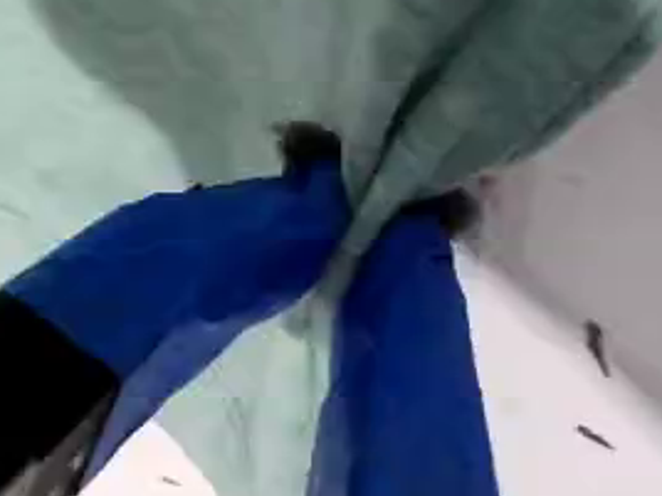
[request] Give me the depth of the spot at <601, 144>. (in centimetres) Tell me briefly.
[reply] That's 14.9 centimetres.
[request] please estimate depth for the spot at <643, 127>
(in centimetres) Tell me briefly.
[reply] Its depth is about 14.6 centimetres.
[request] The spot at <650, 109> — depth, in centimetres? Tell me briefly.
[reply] The camera is 14.4 centimetres from the spot at <650, 109>.
